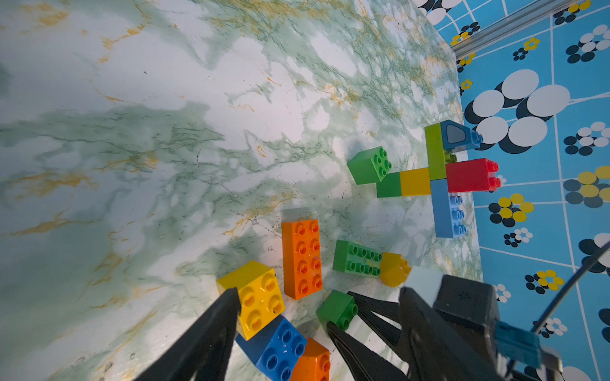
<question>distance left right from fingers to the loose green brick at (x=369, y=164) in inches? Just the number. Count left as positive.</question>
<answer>-2.6</answer>
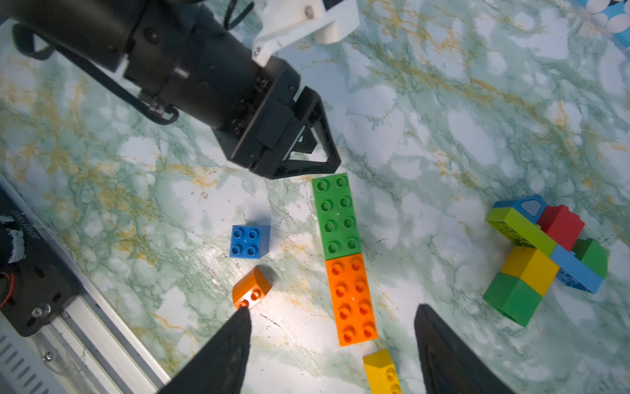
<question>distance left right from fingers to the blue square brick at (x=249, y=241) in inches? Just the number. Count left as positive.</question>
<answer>3.4</answer>
